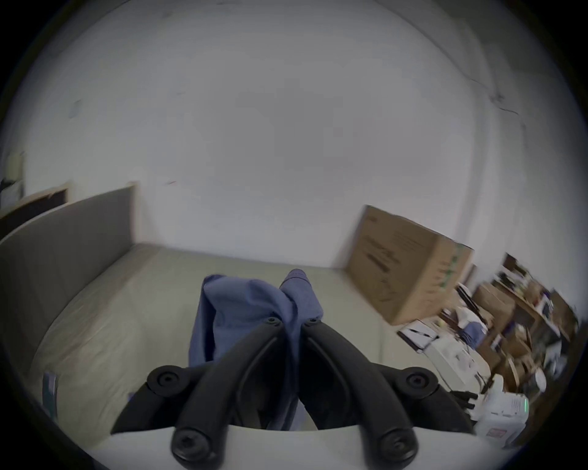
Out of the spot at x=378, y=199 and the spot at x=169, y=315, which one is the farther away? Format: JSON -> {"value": "spot at x=378, y=199"}
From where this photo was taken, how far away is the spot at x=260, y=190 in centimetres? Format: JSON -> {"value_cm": 95}
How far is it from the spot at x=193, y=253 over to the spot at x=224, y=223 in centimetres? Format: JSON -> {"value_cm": 27}
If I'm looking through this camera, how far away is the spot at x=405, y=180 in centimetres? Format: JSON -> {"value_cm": 109}
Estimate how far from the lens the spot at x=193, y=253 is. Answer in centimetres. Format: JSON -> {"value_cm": 94}
